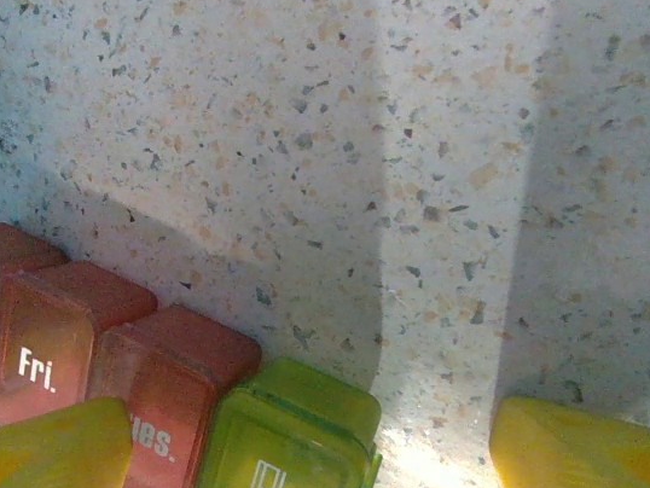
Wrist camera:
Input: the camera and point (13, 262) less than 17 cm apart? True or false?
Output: true
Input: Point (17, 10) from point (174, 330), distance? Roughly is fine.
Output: roughly 9 cm
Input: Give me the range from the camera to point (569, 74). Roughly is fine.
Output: roughly 8 cm
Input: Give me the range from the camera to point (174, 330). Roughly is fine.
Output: roughly 10 cm
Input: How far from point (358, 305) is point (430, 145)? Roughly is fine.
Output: roughly 3 cm
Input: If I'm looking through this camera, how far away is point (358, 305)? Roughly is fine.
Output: roughly 10 cm
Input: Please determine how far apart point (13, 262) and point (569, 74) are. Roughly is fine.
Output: roughly 12 cm
